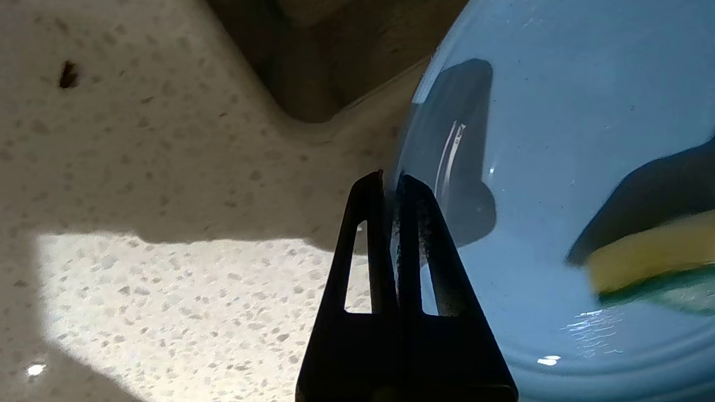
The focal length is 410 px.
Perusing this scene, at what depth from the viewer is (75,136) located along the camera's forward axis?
118 mm

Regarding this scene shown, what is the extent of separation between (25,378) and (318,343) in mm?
141

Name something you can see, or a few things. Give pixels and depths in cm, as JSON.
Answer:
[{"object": "sponge", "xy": [669, 252], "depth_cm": 14.1}]

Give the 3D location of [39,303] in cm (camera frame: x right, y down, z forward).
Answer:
(-10.9, 3.5, 13.7)

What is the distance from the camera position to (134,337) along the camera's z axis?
0.150m

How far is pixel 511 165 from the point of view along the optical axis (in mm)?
140

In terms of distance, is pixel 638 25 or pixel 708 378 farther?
pixel 708 378

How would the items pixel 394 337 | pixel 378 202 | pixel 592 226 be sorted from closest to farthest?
pixel 394 337, pixel 378 202, pixel 592 226

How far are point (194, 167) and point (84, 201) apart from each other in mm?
36

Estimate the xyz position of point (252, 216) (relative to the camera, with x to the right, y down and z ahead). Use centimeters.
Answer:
(-3.6, 0.5, 14.0)

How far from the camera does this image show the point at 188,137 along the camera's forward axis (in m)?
0.125

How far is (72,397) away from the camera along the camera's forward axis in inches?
6.10

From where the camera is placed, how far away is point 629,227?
0.154 m

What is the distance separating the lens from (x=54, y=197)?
12.4 centimetres

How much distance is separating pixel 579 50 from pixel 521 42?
0.064 feet

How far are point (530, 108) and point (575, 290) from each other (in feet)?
0.258

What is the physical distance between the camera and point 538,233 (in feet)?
0.500

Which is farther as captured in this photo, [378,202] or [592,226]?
[592,226]
